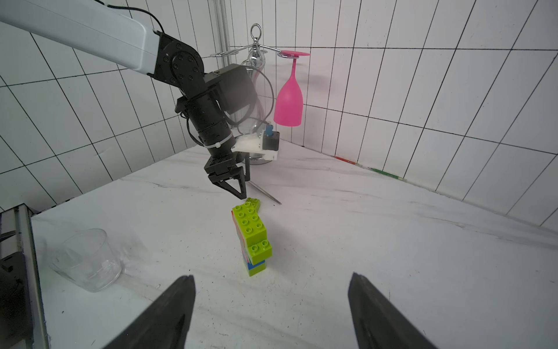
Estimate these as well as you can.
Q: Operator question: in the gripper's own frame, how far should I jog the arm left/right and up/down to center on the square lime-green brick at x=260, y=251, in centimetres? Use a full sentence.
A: Aligning the claw with the square lime-green brick at x=260, y=251 in the gripper's frame takes 1.7 centimetres to the left and 12.3 centimetres down.
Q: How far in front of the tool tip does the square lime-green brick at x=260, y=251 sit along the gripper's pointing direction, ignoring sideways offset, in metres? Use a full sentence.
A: For the fingertips to be even with the square lime-green brick at x=260, y=251, the arm must advance 0.136 metres.
